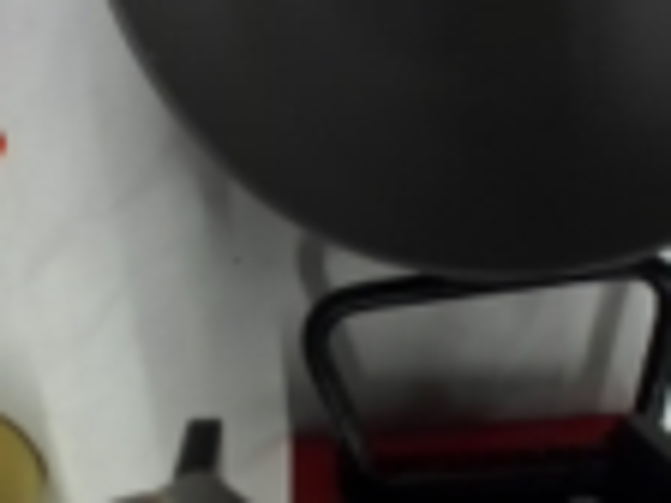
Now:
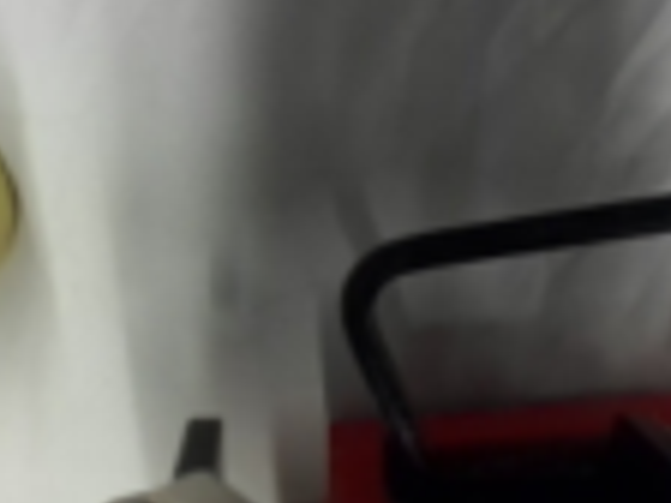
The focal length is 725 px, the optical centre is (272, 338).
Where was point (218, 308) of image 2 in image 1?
out of view
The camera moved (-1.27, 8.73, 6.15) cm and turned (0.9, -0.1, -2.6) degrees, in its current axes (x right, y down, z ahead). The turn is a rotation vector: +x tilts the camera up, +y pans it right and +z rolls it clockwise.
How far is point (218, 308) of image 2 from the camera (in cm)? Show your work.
Match in image 1: out of view, so can't triangulate
Depth: about 21.0 cm
